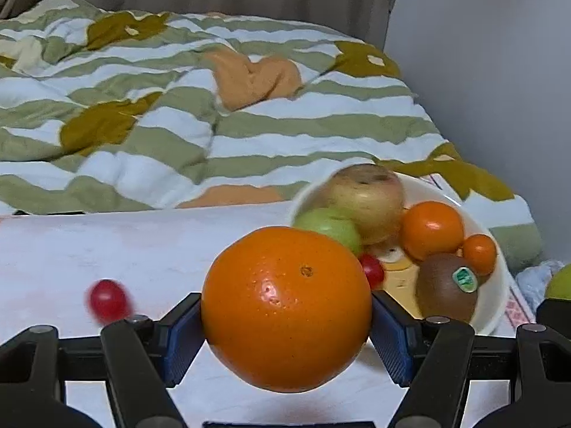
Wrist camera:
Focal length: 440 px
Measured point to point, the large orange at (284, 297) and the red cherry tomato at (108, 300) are 208 mm apart.
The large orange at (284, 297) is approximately 53 mm in width.
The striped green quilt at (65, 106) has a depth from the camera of 757 mm.
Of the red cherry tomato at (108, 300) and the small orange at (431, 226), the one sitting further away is the small orange.
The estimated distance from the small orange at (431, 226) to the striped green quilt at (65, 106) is 708 mm.
